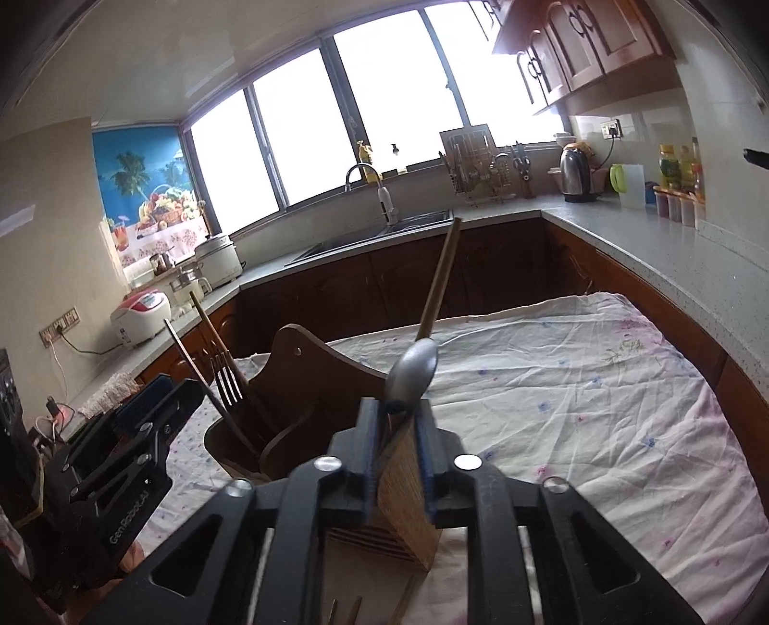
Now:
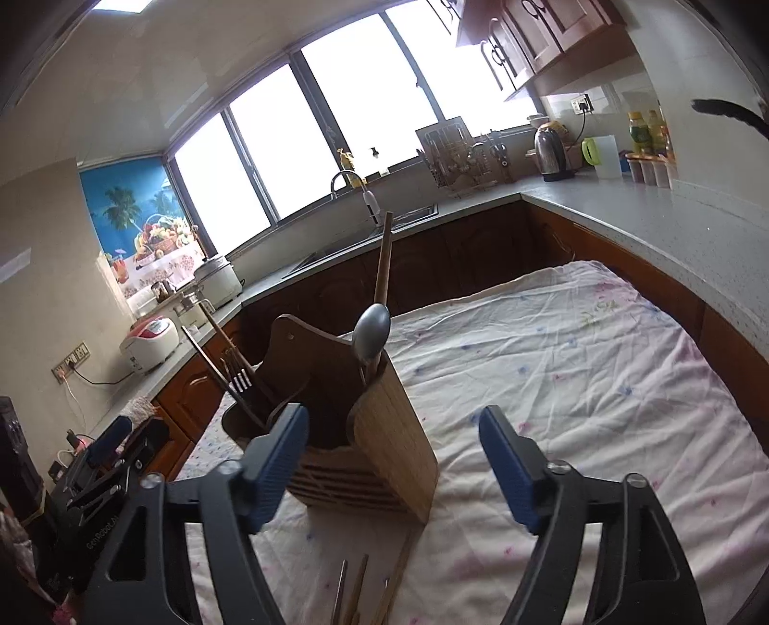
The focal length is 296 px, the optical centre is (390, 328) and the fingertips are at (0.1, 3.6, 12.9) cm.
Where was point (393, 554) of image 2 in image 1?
[392, 600]
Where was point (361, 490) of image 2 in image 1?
[363, 532]
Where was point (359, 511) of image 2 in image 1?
[356, 550]
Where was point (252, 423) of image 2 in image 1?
[240, 445]
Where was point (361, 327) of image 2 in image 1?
[407, 368]
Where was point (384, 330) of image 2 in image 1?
[430, 374]
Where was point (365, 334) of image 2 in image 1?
[410, 377]
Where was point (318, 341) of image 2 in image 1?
[332, 363]
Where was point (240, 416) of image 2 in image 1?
[226, 435]
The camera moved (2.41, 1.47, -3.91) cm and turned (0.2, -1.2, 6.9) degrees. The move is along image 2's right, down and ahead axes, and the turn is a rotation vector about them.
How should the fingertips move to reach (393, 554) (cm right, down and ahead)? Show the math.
In image 1: (392, 600)
Lens distortion: too large to triangulate
Estimated depth ~ 18.0 cm
Right of the camera ~ 0.3 cm
Down from the camera ~ 17.5 cm
Offset = (right, down, depth) - fingertips = (0.3, 17.5, 18.0) - (0.1, 3.6, 12.9) = (0.2, 13.9, 5.1) cm
Between the fingers? no
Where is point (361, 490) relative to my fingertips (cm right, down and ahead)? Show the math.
In image 1: (363, 532)
Lens distortion: too large to triangulate
Estimated depth ~ 18.3 cm
Right of the camera ~ -2.0 cm
Down from the camera ~ 11.3 cm
Offset = (right, down, depth) - fingertips = (-2.0, 11.3, 18.3) - (0.1, 3.6, 12.9) = (-2.1, 7.7, 5.4) cm
Between the fingers? no
